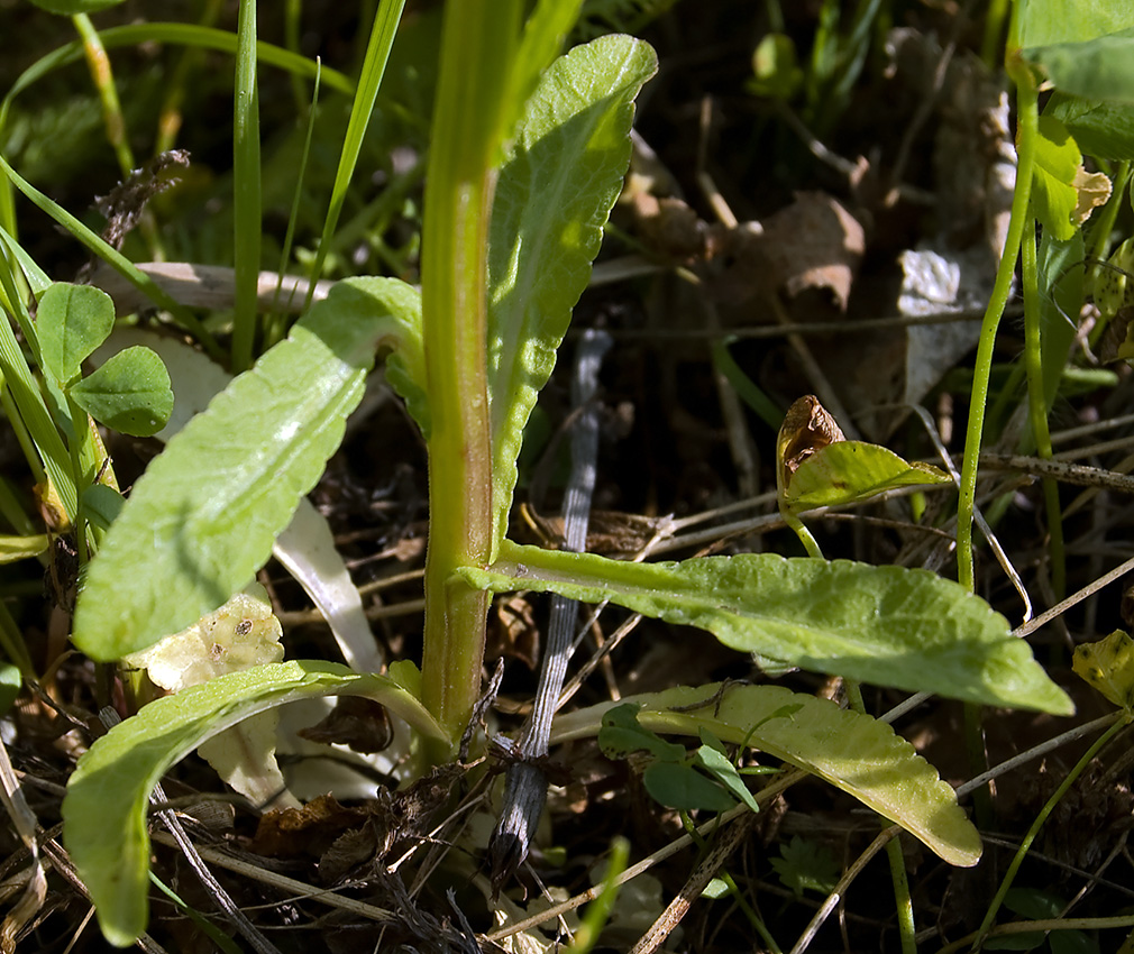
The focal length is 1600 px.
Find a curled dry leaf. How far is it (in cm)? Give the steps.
Position in the image: (804, 436)
Edges: (780, 492), (821, 404)
Size in pixels = sqrt((821 - 780)^2 + (492 - 404)^2) = 97 px
Real size: about 1.1 cm
Distance = focal length * real size / size in pixels = 1600 * 1.1 / 97 = 18.1 cm
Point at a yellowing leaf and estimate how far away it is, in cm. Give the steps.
Position in the image: (813, 751)
Edges: (558, 717), (980, 840)
Size in pixels = sqrt((980 - 558)^2 + (840 - 717)^2) = 440 px
Real size: about 4.7 cm
Distance = focal length * real size / size in pixels = 1600 * 4.7 / 440 = 17.1 cm
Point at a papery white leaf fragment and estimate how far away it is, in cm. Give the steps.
Position in the image: (220, 658)
Edges: (207, 616), (263, 805)
Size in pixels = sqrt((263 - 207)^2 + (805 - 616)^2) = 197 px
Real size: about 2.2 cm
Distance = focal length * real size / size in pixels = 1600 * 2.2 / 197 = 17.9 cm
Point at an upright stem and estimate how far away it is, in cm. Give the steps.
Position in the image: (998, 309)
Edges: (961, 585), (1016, 49)
Size in pixels = sqrt((1016 - 961)^2 + (585 - 49)^2) = 539 px
Real size: about 5.6 cm
Distance = focal length * real size / size in pixels = 1600 * 5.6 / 539 = 16.6 cm
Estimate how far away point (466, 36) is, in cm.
14.4
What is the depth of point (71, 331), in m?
0.17
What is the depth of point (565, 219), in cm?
18.0
